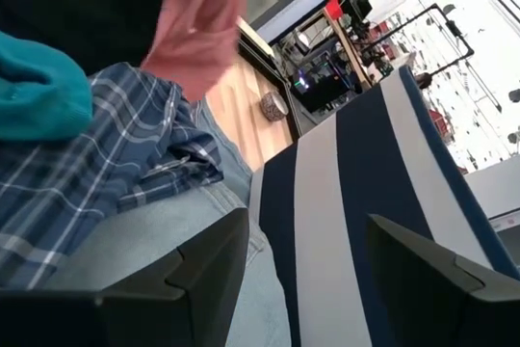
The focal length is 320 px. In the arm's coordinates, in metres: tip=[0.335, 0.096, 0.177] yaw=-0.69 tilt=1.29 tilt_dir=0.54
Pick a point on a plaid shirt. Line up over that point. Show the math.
Plaid shirt: at (51, 186)
Spot straight below the gripper: (147, 300)
Error right in the image ~ -0.062 m
Error up in the image ~ 0.034 m
Image right, in the arm's axes = (cos(yaw), sin(yaw)) = (cos(-0.69), sin(-0.69)) = (0.771, -0.637)
Image up, in the arm's axes = (-sin(yaw), cos(yaw)) = (0.637, 0.771)
Move = error right * image right + error up * image up = -0.062 * (0.771, -0.637) + 0.034 * (0.637, 0.771) = (-0.026, 0.066) m
New position = tip + move = (0.335, 0.096) + (-0.026, 0.066) = (0.309, 0.162) m
Length of the move = sqrt((-0.026)**2 + 0.066**2) = 0.071 m
Already lined up (within 0.02 m)? 0.071 >= 0.02, so no
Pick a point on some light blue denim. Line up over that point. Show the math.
Light blue denim: at (132, 239)
Spot straight below the gripper: (147, 300)
Error right in the image ~ -0.011 m
Error up in the image ~ 0.037 m
Image right, in the arm's axes = (cos(yaw), sin(yaw)) = (cos(-0.69), sin(-0.69)) = (0.771, -0.637)
Image up, in the arm's axes = (-sin(yaw), cos(yaw)) = (0.637, 0.771)
Move = error right * image right + error up * image up = -0.011 * (0.771, -0.637) + 0.037 * (0.637, 0.771) = (0.015, 0.036) m
New position = tip + move = (0.335, 0.096) + (0.015, 0.036) = (0.350, 0.132) m
Length of the move = sqrt(0.015**2 + 0.036**2) = 0.039 m
Already lined up (within 0.02 m)? 0.039 >= 0.02, so no
